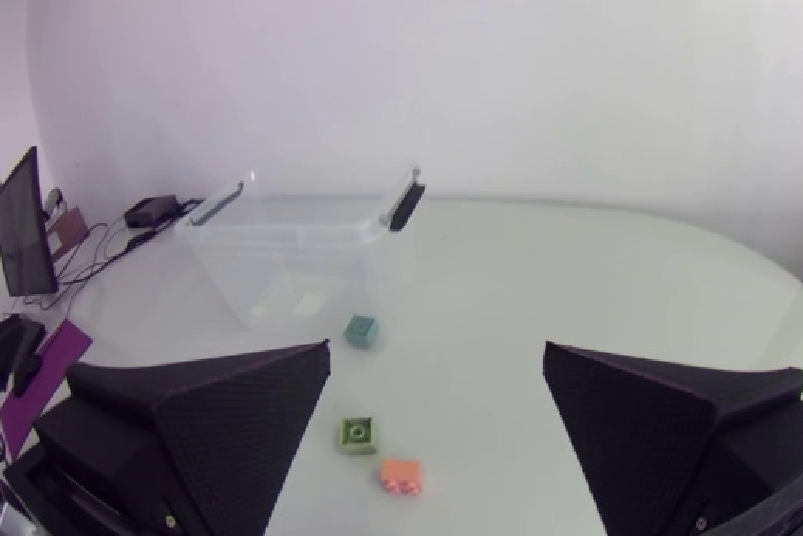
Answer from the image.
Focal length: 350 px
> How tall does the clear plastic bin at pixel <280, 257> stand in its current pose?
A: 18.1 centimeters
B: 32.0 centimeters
A: 18.1 centimeters
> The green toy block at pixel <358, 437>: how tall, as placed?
2.4 centimeters
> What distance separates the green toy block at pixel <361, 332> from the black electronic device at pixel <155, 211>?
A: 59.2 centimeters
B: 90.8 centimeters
B: 90.8 centimeters
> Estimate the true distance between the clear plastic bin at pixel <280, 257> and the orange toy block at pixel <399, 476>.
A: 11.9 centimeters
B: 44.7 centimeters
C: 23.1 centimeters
C: 23.1 centimeters
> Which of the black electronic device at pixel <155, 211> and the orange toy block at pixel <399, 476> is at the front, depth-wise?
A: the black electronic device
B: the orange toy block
B: the orange toy block
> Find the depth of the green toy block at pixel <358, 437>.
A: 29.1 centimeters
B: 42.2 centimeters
A: 29.1 centimeters
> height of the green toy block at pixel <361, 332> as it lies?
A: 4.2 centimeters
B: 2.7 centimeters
A: 4.2 centimeters
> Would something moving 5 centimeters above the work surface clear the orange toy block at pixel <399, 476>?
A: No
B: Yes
B: Yes
